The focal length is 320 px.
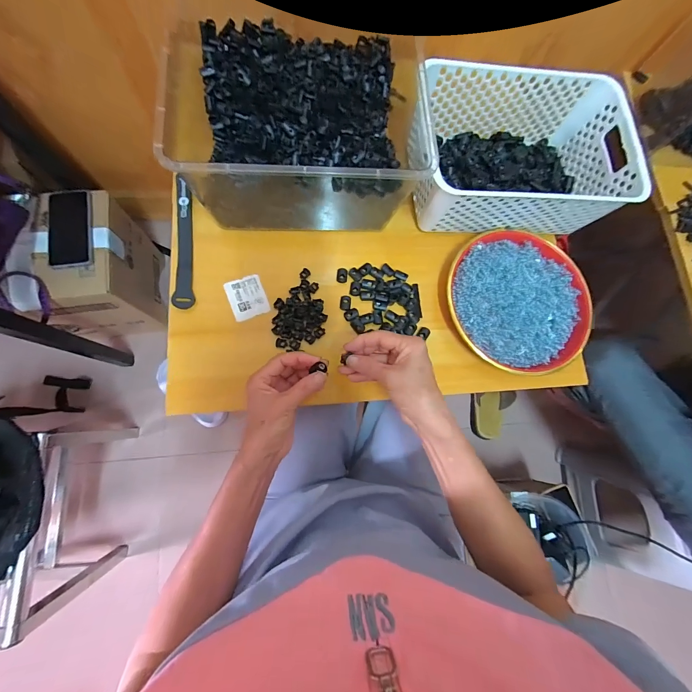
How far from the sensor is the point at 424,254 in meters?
0.490

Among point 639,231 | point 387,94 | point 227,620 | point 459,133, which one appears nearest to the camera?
point 227,620

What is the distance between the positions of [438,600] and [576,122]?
685 millimetres

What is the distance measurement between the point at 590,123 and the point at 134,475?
123.4 cm

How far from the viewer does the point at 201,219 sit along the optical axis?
46.4 cm

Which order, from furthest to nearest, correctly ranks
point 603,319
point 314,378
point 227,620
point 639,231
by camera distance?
1. point 603,319
2. point 639,231
3. point 314,378
4. point 227,620

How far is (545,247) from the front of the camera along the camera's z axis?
50.0cm

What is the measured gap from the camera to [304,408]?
47.6 cm

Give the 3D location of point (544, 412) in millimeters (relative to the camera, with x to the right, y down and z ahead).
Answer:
(619, 207, 999)

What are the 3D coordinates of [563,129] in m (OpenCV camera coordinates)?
(0.361, -0.359, 0.532)

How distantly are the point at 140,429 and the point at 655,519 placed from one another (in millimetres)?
1263

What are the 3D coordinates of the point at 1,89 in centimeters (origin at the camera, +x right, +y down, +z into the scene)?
(-60.4, -44.9, 56.1)

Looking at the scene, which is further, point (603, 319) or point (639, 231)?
point (603, 319)

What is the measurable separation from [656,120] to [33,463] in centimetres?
126.8

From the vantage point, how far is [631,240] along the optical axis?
3.284 ft

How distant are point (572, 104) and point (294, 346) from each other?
0.571 m

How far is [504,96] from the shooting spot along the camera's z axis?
0.476 metres

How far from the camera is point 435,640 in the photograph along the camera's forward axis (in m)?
0.203

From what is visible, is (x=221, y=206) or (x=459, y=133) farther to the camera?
(x=459, y=133)

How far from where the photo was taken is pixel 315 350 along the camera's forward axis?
44.8cm

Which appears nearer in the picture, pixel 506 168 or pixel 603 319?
pixel 506 168

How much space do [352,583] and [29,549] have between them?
2.056 feet

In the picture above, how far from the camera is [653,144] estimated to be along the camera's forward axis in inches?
23.27
